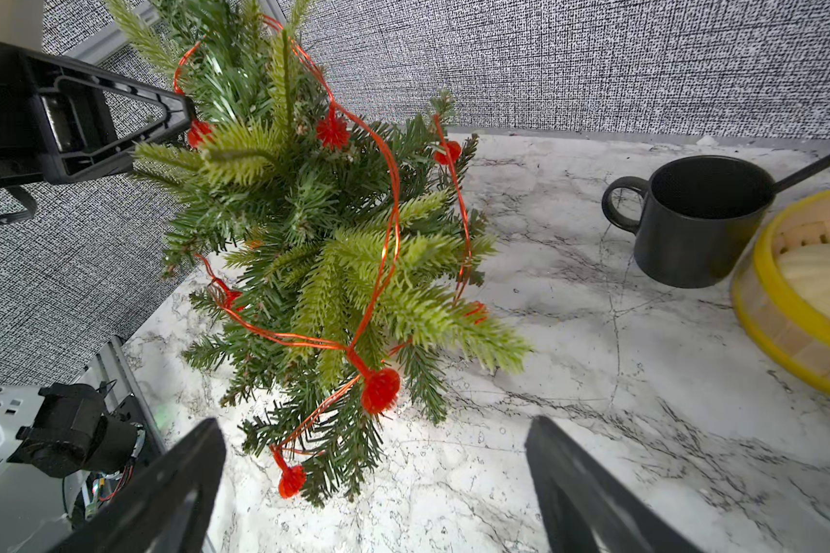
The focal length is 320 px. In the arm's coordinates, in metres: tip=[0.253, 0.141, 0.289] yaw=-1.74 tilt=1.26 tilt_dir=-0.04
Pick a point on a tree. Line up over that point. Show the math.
Tree: at (282, 184)
Spot straight below the gripper: (495, 542)
Offset right in the image: about -0.052 m
Offset up in the image: about 0.125 m
Image right, in the arm's axes = (cos(yaw), sin(yaw)) = (cos(-1.74), sin(-1.74)) = (-0.168, -0.986)
Image up, in the arm's axes = (-sin(yaw), cos(yaw)) = (0.986, -0.168)
Move = offset right * image right + offset up * image up = -0.052 * (-0.168, -0.986) + 0.125 * (0.986, -0.168) = (0.132, 0.030) m
Target = tip + move = (0.253, 0.141) + (0.132, 0.030) = (0.385, 0.171) m
Length of the move = sqrt(0.132^2 + 0.030^2) = 0.135 m
Lined up already (within 0.02 m)? 0.135 >= 0.02, so no
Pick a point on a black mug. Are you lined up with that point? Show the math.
Black mug: at (707, 196)
Spot straight below the gripper: (495, 542)
Offset right in the image: about 0.273 m
Offset up in the image: about 0.237 m
Image right, in the arm's axes = (cos(yaw), sin(yaw)) = (cos(-1.74), sin(-1.74)) = (-0.168, -0.986)
Image up, in the arm's axes = (-sin(yaw), cos(yaw)) = (0.986, -0.168)
Move = offset right * image right + offset up * image up = 0.273 * (-0.168, -0.986) + 0.237 * (0.986, -0.168) = (0.188, -0.309) m
Target = tip + move = (0.253, 0.141) + (0.188, -0.309) = (0.441, -0.168) m
Length of the move = sqrt(0.188^2 + (-0.309)^2) = 0.362 m
Lined up (within 0.02 m)? 0.362 >= 0.02, so no
